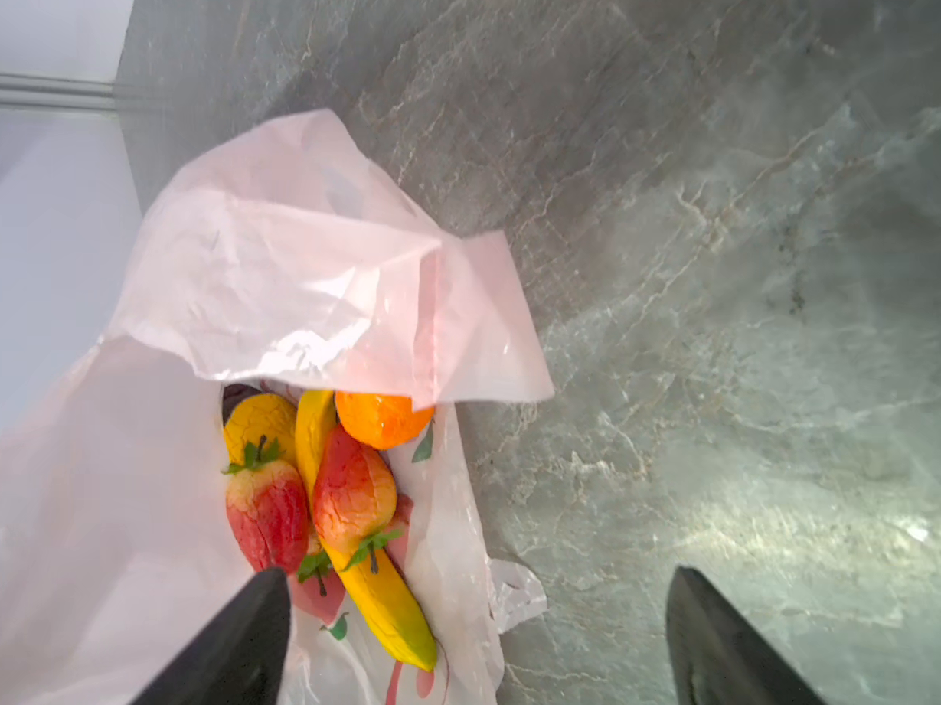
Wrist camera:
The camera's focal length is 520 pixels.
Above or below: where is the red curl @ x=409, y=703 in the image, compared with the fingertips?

The red curl @ x=409, y=703 appears below the fingertips in the image.

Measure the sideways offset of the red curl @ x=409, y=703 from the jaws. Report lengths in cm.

Around 4.1 cm to the left.

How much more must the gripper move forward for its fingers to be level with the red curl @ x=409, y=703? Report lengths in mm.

Approx. 124 mm.

